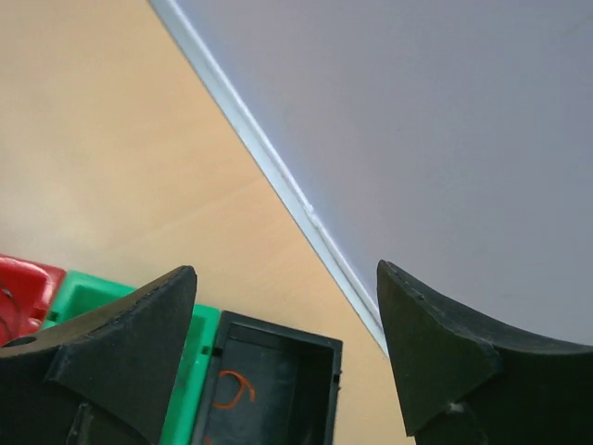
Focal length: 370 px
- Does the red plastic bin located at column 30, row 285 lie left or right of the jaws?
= left
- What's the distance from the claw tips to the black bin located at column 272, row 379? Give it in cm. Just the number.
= 27.1
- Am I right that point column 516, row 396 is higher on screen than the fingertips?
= no
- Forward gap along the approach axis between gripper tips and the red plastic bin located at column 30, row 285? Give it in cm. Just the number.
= 5.6
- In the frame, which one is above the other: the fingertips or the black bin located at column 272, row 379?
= the fingertips
